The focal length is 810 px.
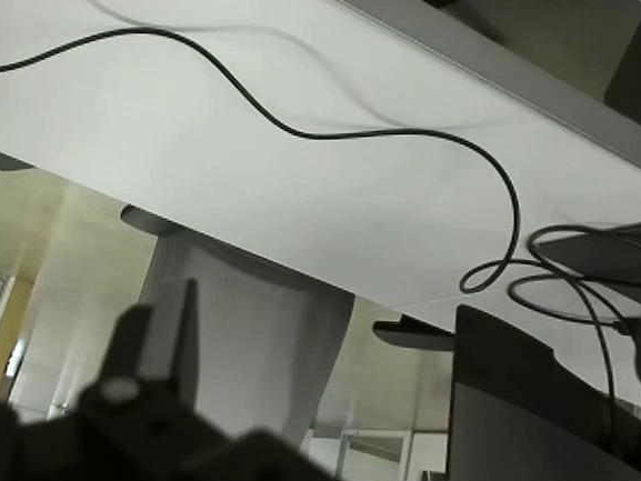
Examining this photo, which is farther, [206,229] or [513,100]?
[206,229]

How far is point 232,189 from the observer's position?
1074 millimetres

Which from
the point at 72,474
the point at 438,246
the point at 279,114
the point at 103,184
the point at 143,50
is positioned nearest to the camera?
the point at 72,474

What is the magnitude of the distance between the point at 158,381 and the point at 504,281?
3.534ft

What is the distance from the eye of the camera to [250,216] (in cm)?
114.7

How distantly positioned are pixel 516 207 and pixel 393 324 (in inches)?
31.59

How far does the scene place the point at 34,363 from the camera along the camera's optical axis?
18.997ft

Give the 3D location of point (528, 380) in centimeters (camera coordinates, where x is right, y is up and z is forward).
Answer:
(21.0, -14.2, 85.1)

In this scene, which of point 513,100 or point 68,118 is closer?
point 513,100

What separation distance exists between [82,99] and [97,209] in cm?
302.3

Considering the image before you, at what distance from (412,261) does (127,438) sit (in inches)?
42.18

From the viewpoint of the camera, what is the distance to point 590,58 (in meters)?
1.756

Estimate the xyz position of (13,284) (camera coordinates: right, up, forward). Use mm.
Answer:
(-2148, -311, 5584)

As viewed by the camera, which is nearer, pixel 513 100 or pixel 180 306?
pixel 180 306

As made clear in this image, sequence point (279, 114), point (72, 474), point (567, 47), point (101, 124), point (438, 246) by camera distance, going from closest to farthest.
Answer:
point (72, 474)
point (279, 114)
point (101, 124)
point (438, 246)
point (567, 47)

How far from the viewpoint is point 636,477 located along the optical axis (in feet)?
3.128

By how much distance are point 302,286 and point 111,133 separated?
0.819 meters

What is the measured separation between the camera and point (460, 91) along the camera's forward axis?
730mm

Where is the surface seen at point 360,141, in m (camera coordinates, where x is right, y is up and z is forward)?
(0.041, 0.105, 0.862)

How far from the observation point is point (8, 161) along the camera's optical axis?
122.1 centimetres

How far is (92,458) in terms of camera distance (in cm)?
10.9

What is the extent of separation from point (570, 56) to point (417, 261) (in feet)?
2.744

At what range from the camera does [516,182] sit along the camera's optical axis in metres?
0.864
